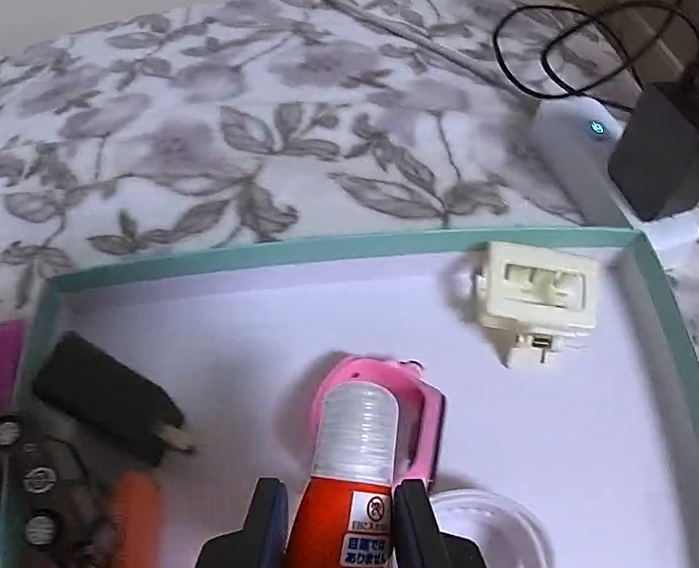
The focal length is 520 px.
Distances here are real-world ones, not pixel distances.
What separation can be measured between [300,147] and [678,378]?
0.234m

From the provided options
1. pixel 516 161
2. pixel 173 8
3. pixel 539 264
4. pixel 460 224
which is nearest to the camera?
pixel 539 264

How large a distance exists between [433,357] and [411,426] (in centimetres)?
3.9

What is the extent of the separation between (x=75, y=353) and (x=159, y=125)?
0.188 m

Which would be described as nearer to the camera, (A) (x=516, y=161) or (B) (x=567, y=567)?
(B) (x=567, y=567)

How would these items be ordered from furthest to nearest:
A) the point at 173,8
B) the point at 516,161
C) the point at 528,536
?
the point at 173,8, the point at 516,161, the point at 528,536

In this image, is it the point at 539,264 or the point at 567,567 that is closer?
the point at 567,567

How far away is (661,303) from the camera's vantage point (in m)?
0.217

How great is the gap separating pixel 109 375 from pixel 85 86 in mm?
284

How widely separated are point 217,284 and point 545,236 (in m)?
0.154

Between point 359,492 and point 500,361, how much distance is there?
13.3 cm

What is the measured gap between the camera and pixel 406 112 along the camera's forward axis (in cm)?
31.6

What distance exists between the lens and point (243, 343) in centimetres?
22.7

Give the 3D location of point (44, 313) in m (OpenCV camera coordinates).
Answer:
(-0.140, 0.010, 0.211)

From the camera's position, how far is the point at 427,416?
183mm

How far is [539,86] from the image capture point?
0.343 metres

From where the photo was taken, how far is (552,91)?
34.1 centimetres

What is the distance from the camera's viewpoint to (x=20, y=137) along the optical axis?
1.063 ft

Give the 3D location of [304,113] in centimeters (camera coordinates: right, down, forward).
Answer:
(-2.7, -10.8, 31.5)

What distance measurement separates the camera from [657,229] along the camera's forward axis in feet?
0.769

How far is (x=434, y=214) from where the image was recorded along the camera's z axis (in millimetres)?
271

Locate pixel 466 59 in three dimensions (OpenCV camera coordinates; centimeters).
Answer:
(8.5, -16.5, 35.0)
